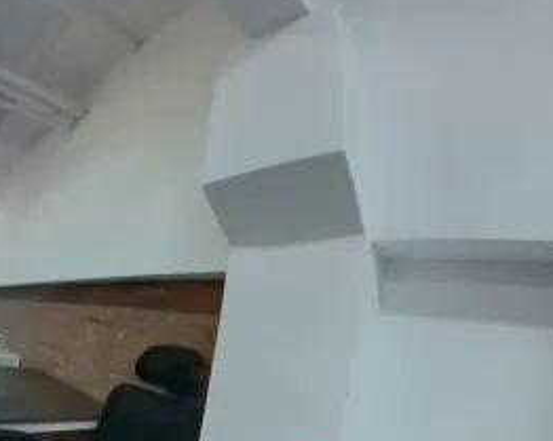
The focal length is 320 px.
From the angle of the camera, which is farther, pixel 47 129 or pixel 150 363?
pixel 47 129

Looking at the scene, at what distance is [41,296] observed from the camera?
1909mm

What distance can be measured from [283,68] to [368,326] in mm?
682

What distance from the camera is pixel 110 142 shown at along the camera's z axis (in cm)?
176.1

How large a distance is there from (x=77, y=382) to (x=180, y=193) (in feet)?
4.03

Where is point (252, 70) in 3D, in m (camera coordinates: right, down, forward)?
(-0.052, -0.435, 0.955)

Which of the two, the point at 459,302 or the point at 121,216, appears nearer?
the point at 459,302

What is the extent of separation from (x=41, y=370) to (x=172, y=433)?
1.51m

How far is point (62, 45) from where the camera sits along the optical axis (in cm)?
190.4

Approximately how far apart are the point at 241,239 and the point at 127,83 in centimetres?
159.8

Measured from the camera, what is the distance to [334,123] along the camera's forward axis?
0.74m

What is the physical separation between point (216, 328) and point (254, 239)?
0.41 metres

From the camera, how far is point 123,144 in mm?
1657

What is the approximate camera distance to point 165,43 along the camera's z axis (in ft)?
6.00

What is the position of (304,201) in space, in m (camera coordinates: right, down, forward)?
(0.067, -0.045, 0.796)

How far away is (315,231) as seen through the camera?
823 mm

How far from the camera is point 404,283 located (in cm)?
85.8

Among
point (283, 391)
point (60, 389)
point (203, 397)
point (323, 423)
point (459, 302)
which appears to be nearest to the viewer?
point (323, 423)

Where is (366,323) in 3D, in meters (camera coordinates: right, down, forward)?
(0.213, 0.223, 0.727)

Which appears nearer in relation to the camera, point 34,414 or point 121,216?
point 34,414

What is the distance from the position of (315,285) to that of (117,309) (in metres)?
1.11

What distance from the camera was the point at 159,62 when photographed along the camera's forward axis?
1783 millimetres

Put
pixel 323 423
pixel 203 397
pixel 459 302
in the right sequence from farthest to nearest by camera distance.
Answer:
pixel 203 397, pixel 459 302, pixel 323 423
